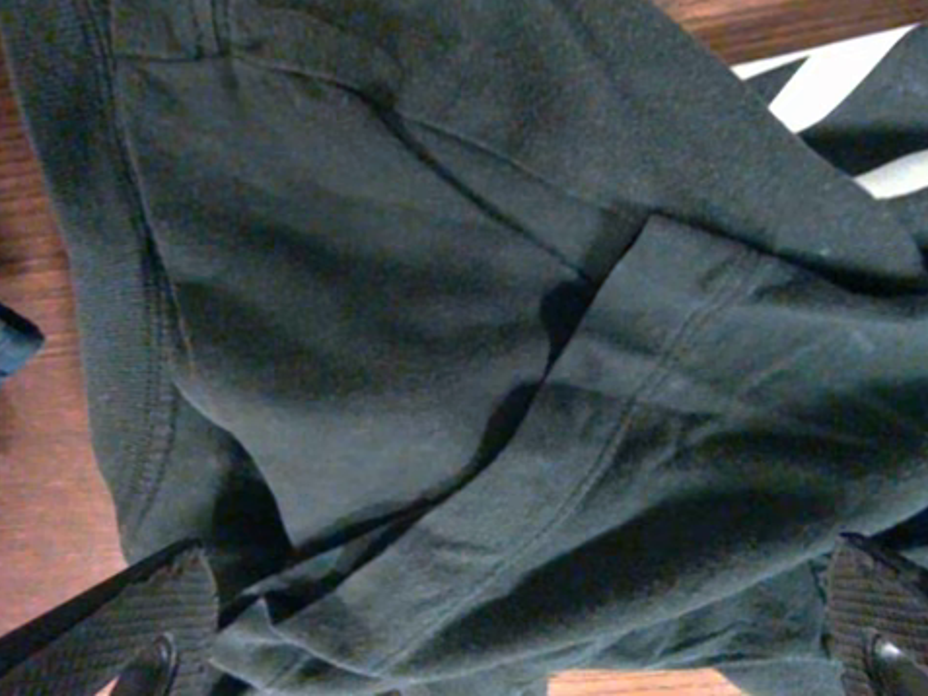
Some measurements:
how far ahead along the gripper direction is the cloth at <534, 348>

Estimated 59 mm.

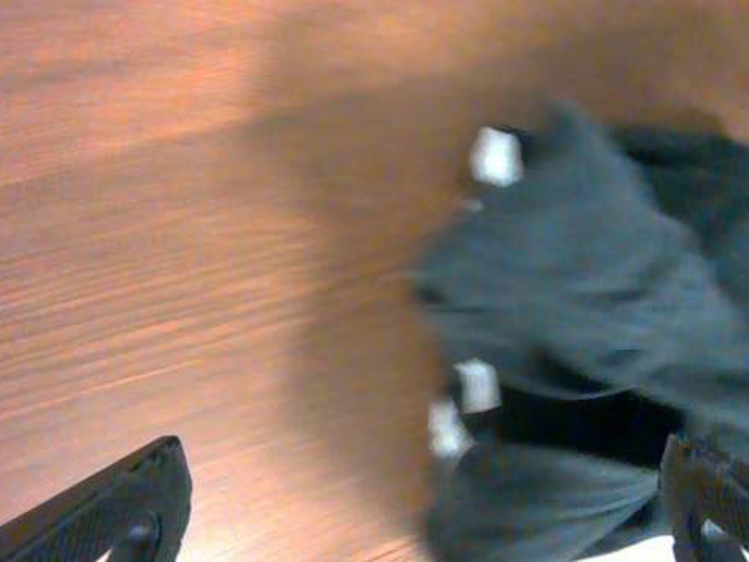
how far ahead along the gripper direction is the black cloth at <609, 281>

Estimated 103 mm.

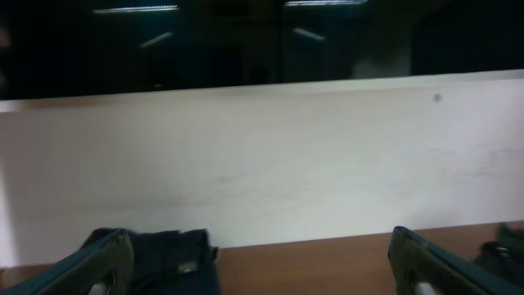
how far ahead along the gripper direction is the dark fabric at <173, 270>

Estimated 224 mm.

